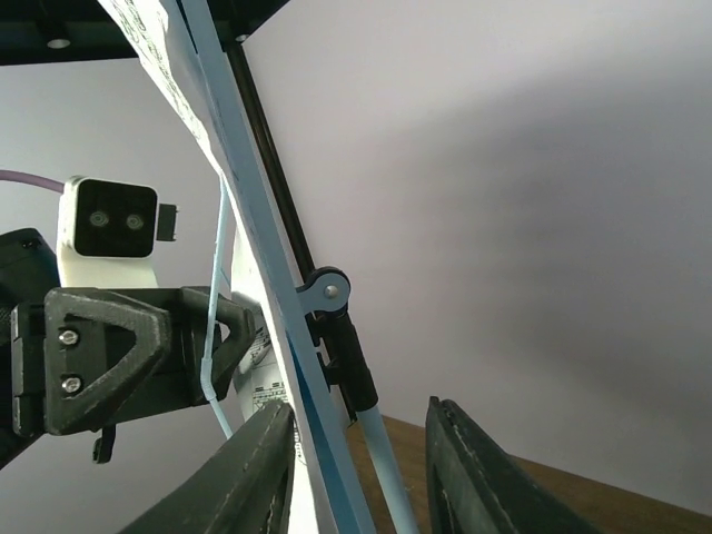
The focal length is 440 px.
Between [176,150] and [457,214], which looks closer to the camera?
[457,214]

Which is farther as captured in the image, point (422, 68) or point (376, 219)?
point (376, 219)

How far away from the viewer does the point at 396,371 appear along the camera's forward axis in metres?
0.997

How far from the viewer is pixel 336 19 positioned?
754mm

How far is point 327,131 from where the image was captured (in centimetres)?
87.3

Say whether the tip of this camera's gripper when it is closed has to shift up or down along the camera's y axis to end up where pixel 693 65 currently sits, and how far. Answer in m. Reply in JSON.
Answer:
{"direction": "up", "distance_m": 0.245}

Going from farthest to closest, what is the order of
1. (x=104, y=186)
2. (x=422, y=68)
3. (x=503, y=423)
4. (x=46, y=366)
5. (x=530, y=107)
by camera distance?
(x=503, y=423)
(x=422, y=68)
(x=530, y=107)
(x=104, y=186)
(x=46, y=366)

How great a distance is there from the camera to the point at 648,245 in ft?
1.768

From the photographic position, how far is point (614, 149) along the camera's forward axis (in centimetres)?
52.7

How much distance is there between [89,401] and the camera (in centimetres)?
18.2

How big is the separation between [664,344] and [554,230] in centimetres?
20.4

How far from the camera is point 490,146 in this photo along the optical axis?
0.641m

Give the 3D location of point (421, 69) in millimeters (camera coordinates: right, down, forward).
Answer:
(105, -308, 674)

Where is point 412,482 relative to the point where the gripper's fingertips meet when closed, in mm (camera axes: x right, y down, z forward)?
(112, 386, 748)

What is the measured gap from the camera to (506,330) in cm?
74.1

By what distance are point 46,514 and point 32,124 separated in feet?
2.180

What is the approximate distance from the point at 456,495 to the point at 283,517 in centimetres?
3.6

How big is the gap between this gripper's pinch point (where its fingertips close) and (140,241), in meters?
0.198

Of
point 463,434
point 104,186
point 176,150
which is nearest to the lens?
point 463,434

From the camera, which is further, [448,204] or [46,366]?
[448,204]

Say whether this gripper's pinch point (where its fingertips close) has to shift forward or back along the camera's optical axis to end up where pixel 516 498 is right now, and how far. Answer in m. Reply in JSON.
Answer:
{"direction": "back", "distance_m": 0.040}

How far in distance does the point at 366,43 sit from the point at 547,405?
27.05 inches

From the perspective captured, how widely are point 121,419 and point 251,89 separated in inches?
35.99

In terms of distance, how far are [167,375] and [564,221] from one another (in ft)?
1.821

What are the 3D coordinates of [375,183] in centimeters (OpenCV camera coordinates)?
(4.1, -16.1, 83.2)

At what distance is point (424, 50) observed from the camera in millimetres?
659

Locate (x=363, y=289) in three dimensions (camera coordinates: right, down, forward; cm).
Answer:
(2.1, 5.1, 97.6)
